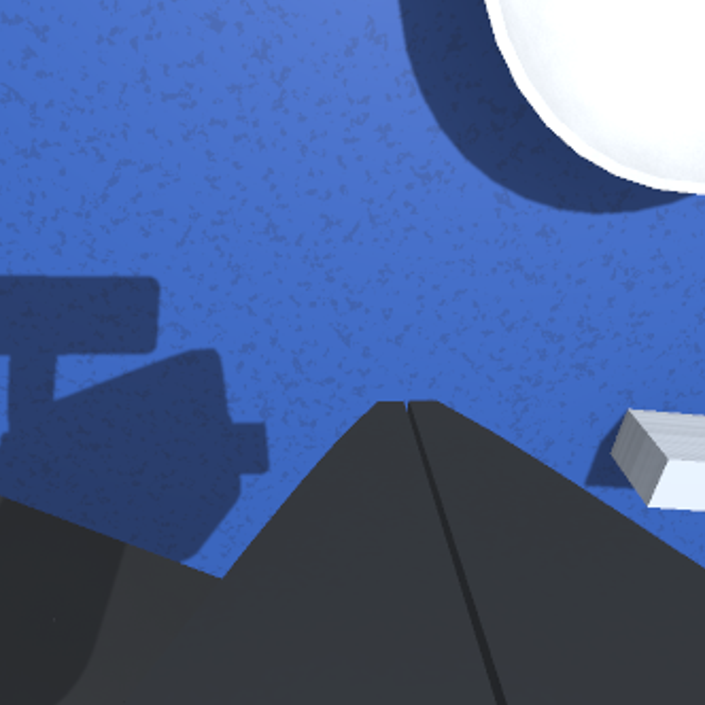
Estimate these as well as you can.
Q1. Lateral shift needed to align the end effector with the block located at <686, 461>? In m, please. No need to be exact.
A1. It's 0.12 meters right.

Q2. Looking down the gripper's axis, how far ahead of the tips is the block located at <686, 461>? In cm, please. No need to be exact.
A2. About 11 centimeters, forward only.

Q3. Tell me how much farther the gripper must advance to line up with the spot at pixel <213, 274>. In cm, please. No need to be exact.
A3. Around 14 centimeters to go.

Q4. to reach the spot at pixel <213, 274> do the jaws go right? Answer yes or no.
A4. no

